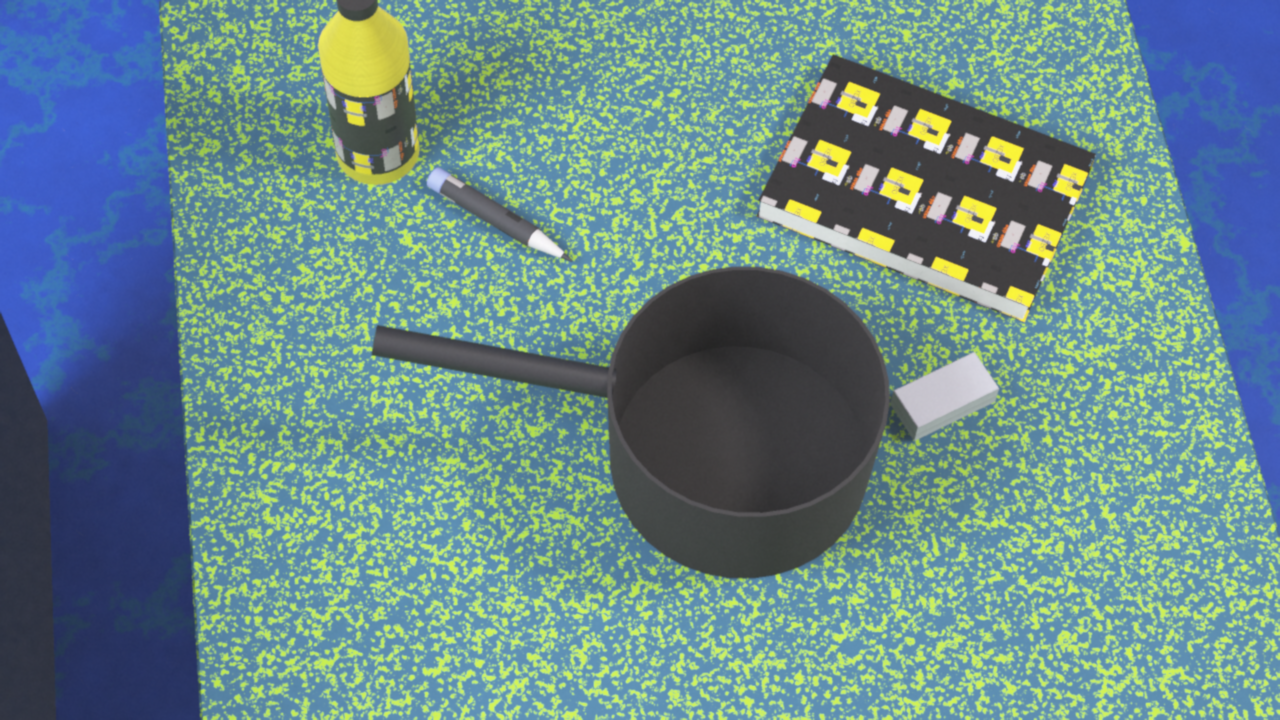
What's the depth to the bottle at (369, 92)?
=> Maybe 1.83 metres.
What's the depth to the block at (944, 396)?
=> Maybe 1.83 metres.
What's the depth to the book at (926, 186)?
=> Maybe 1.92 metres.
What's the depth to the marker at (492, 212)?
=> Maybe 1.91 metres.
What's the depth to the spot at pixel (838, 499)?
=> Maybe 1.71 metres.
